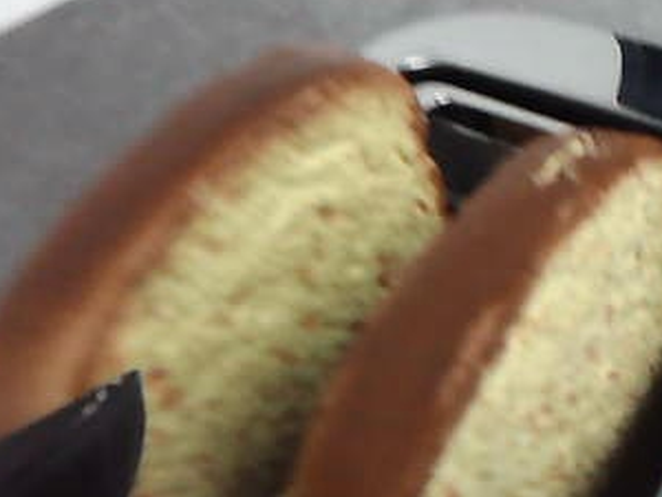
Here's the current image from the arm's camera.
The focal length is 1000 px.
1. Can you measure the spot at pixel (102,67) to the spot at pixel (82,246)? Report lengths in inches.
Approximately 18.9 in.
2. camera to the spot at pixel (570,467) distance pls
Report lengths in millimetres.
Approximately 165 mm.
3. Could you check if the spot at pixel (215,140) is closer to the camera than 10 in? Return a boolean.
True
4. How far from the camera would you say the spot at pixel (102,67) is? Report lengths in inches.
Approximately 24.3 in.
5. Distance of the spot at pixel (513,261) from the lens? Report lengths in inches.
Approximately 5.6 in.
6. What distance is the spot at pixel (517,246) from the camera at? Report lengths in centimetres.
Approximately 14.4 cm.
